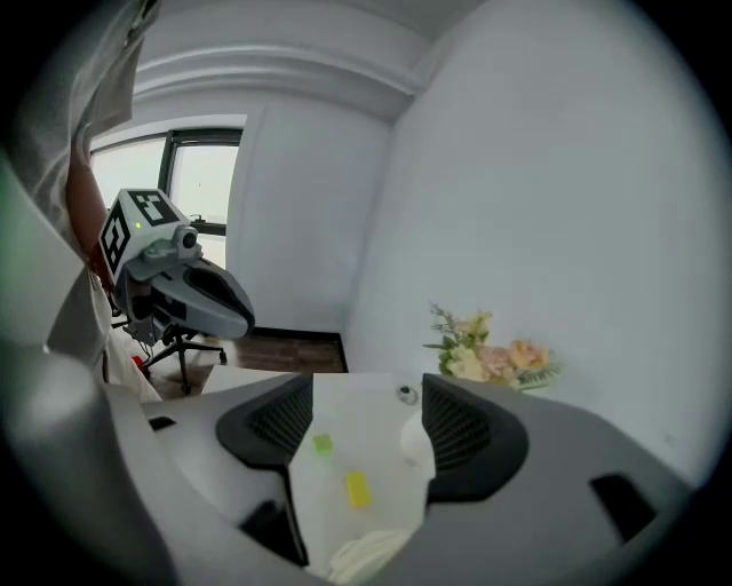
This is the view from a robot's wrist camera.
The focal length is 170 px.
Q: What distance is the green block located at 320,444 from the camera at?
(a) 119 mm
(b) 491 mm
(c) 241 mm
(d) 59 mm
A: (c) 241 mm
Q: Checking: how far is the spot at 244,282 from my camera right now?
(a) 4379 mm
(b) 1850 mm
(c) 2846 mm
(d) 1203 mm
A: (d) 1203 mm
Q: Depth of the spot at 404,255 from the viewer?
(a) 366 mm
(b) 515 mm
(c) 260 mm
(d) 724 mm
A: (d) 724 mm
